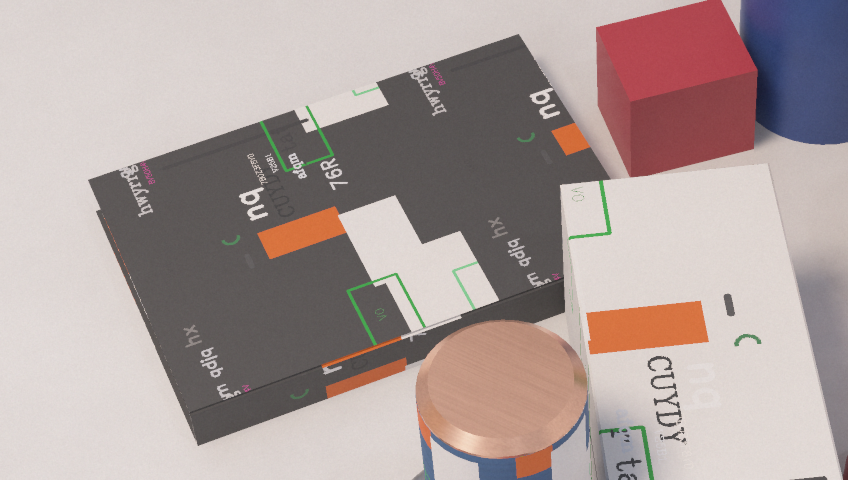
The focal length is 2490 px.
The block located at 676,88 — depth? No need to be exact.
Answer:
About 960 mm.
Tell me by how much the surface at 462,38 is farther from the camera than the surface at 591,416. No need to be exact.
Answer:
About 199 mm.
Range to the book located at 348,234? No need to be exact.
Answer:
About 957 mm.
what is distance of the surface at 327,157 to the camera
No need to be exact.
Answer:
About 984 mm.
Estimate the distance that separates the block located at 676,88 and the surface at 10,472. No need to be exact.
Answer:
About 292 mm.
